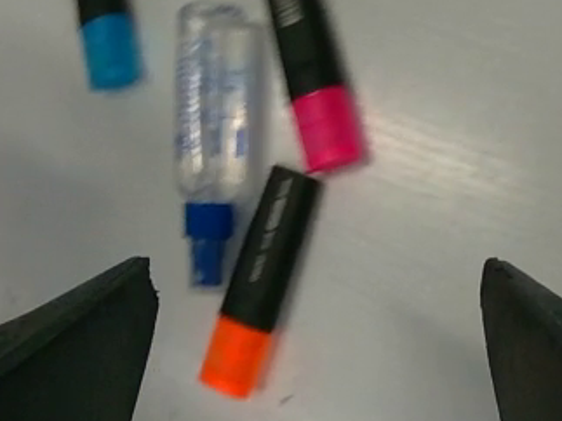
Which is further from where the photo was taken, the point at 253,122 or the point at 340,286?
the point at 253,122

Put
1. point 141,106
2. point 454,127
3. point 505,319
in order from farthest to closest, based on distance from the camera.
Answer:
point 141,106 > point 454,127 > point 505,319

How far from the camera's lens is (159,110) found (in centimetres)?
34.5

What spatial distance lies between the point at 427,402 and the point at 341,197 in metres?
0.095

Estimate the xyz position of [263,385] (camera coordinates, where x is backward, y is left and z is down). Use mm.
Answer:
(-316, 7, 80)

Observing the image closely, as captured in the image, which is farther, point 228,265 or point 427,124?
point 228,265

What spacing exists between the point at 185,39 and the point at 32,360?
0.249 meters

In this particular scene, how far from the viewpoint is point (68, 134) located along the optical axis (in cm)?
36.6

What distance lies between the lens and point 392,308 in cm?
29.3

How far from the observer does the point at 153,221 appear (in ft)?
1.126

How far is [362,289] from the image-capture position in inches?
11.78

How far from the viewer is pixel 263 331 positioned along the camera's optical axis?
30.4 cm

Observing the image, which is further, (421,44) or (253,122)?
(253,122)

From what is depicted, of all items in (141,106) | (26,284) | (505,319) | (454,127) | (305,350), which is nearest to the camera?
(505,319)

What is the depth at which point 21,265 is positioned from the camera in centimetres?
37.4

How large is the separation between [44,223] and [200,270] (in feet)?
0.358

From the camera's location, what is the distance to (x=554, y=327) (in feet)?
0.325

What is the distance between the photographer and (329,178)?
0.308 m

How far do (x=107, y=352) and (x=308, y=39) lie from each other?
0.208 m

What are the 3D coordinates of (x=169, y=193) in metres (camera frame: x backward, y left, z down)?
(-0.340, 0.054, -0.008)

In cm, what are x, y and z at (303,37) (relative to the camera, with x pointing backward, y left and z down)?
(-30.1, -1.0, -7.7)

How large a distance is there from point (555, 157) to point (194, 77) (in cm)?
16.6

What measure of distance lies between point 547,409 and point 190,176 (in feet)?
0.778
